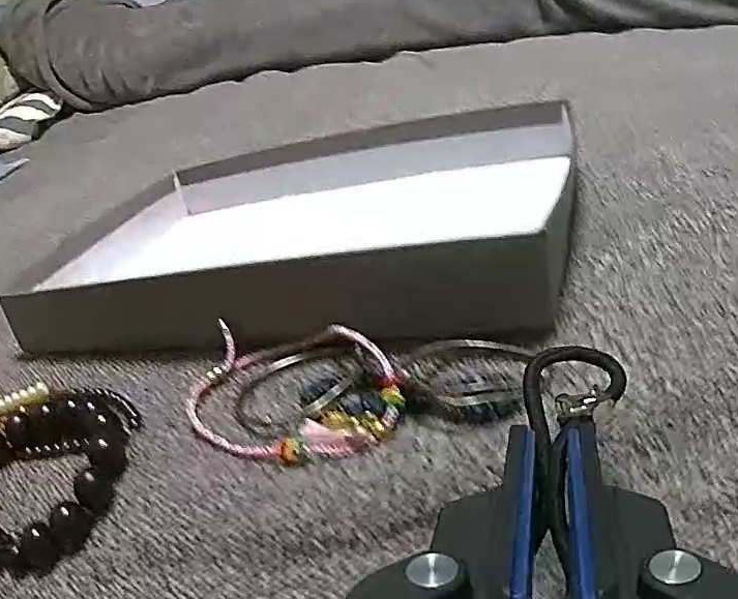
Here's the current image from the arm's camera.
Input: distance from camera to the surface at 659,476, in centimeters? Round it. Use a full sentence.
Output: From the viewpoint of this photo, the surface at 659,476 is 15 centimeters away.
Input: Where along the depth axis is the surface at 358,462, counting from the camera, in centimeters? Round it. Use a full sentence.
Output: In camera coordinates, the surface at 358,462 has a depth of 18 centimeters.
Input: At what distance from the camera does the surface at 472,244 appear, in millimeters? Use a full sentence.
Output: The range from the camera to the surface at 472,244 is 203 millimeters.
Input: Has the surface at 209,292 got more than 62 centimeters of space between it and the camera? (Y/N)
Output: N
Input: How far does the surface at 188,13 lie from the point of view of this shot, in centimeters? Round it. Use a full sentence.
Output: In this image, the depth of the surface at 188,13 is roughly 113 centimeters.
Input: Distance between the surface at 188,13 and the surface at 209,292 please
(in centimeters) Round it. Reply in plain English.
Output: Straight-line distance, the surface at 188,13 to the surface at 209,292: 108 centimeters.
